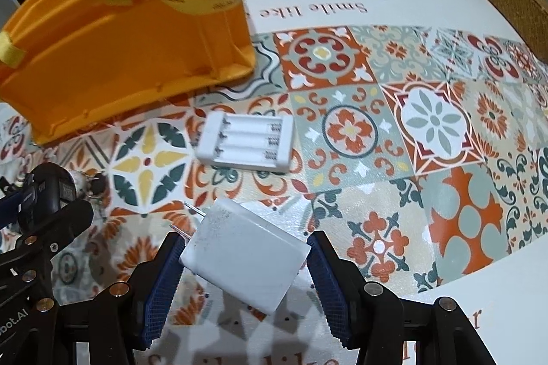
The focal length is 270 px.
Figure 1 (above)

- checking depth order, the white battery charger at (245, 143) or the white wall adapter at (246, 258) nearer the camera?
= white wall adapter
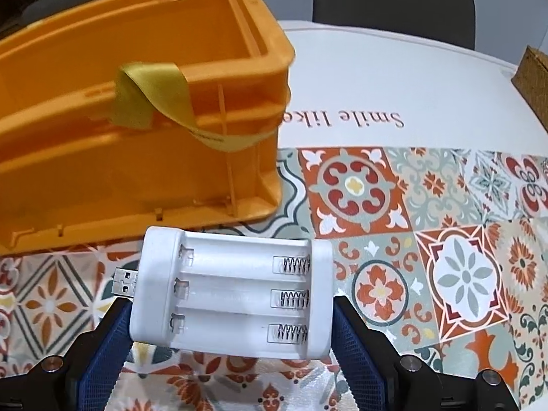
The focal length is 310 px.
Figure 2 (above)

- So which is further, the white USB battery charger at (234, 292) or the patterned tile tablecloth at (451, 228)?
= patterned tile tablecloth
